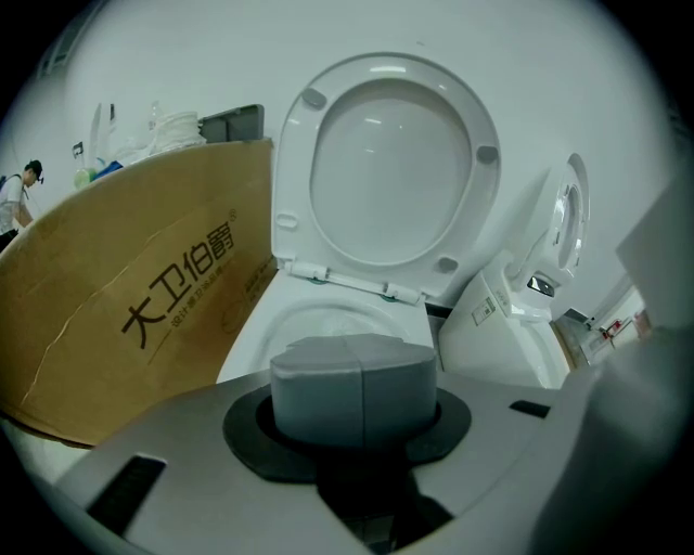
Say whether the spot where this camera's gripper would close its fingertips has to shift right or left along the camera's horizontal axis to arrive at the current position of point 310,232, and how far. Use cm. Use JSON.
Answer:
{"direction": "left", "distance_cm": 7.2}

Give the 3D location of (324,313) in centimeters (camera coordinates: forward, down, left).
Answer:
(37.9, 8.2, 5.2)

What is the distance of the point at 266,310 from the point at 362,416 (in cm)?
28.0

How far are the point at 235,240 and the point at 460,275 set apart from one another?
0.877 metres

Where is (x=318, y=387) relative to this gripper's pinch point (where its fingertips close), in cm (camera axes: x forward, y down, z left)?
(-5.9, -1.5, 1.8)

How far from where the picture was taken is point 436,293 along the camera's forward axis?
1.031ft

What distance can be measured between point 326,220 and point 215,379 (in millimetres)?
578

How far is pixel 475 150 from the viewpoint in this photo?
0.548 ft

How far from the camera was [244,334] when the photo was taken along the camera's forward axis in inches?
9.47

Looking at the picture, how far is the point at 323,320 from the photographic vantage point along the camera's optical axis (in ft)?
1.260

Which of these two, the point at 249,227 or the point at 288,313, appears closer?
the point at 288,313

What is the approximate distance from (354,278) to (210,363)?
48.3 cm

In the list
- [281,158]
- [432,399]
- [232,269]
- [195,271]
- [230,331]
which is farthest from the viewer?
[230,331]

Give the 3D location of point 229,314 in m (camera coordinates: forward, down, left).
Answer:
(0.443, 0.113, 0.368)

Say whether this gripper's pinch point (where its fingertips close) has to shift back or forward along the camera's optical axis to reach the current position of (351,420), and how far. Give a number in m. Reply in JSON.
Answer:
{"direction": "back", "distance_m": 0.059}

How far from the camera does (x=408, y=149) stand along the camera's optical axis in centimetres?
19.8

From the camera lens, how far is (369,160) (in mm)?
216

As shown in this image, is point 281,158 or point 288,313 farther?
point 288,313

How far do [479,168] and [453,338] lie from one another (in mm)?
677

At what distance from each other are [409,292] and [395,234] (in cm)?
12.8

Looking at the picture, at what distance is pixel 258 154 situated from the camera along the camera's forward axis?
38.0cm

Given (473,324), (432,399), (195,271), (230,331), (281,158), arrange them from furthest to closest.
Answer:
(473,324) > (230,331) > (195,271) > (281,158) > (432,399)

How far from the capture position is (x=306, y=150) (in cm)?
20.2

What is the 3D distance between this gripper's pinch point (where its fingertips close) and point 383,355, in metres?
0.049

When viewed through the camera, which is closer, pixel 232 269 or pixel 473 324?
pixel 232 269

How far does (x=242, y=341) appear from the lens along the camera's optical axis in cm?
23.1

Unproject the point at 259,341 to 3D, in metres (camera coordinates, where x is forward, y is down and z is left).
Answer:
(0.242, 0.104, 0.144)
